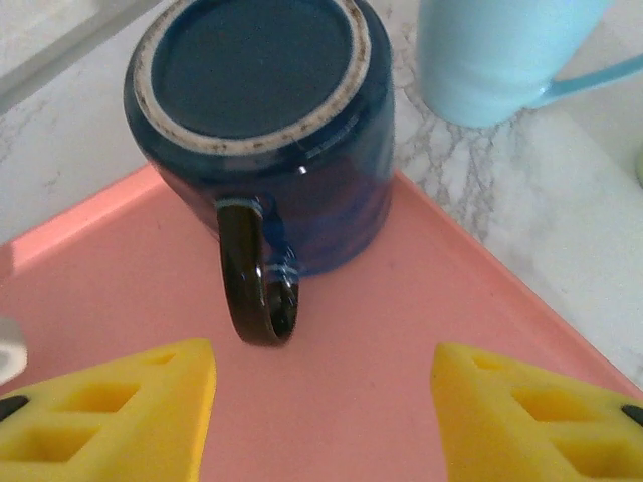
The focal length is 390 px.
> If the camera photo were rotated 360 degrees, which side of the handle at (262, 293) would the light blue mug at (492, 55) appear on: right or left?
Right.
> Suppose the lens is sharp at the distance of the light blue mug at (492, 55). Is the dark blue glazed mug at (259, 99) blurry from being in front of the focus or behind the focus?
In front of the focus.
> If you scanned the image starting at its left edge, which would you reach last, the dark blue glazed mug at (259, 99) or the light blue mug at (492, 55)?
The light blue mug.
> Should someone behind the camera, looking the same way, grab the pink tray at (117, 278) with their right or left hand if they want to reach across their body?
Right.
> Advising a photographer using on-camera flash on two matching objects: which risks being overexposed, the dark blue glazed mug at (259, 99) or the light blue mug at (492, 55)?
The dark blue glazed mug.
